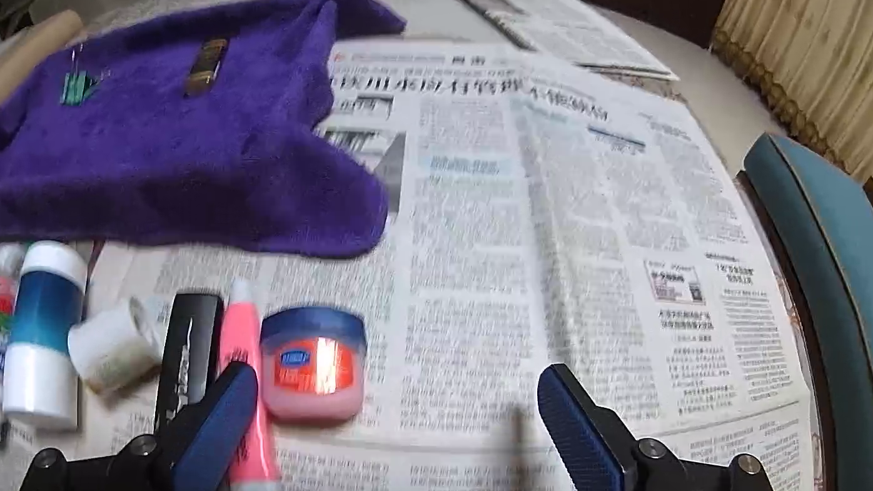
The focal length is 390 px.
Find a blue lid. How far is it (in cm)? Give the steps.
Pixel: (297, 322)
Edge pixels: (261, 323), (364, 328)
Span in the image = √((364 − 261)² + (328 − 323)²) = 103 px
True span ≈ 3.5 cm
Depth = focal length × true span / span in the image = 390 × 3.5 / 103 = 13.3 cm
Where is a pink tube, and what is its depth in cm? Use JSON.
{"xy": [256, 483], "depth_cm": 9.9}
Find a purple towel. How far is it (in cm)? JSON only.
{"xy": [277, 178], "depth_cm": 14.2}
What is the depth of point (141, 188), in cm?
13.5
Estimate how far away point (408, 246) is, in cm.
16.2
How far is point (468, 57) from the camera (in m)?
0.25
